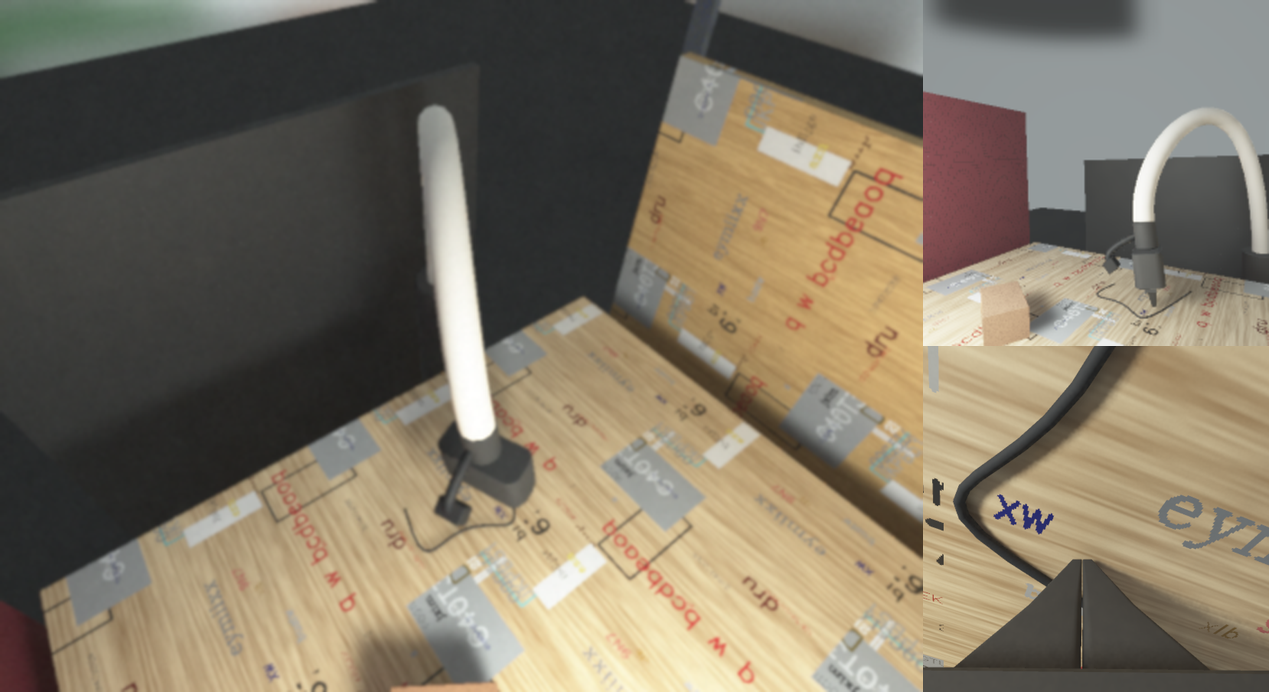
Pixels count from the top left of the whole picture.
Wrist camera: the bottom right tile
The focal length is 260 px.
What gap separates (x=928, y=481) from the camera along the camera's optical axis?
78 mm

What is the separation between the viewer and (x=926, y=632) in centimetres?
14.8

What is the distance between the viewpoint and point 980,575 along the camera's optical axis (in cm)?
10.6

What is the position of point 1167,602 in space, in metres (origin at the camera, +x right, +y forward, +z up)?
(0.028, 0.103, -0.032)

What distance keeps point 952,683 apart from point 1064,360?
0.199 ft

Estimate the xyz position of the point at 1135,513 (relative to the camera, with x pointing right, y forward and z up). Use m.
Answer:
(0.012, 0.077, 0.002)

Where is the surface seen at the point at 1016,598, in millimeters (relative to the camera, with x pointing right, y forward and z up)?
(-35, 113, -35)

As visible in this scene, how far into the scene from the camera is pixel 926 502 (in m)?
0.083

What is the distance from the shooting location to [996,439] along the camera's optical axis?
0.067 metres

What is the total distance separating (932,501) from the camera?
0.083 metres

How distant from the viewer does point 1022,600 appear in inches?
4.49

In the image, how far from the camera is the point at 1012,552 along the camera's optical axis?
94 millimetres

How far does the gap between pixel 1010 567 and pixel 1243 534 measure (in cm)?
8.1

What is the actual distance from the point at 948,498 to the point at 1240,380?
0.085 m

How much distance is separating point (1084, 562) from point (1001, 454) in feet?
0.144

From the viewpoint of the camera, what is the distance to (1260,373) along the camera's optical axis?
2.07 inches
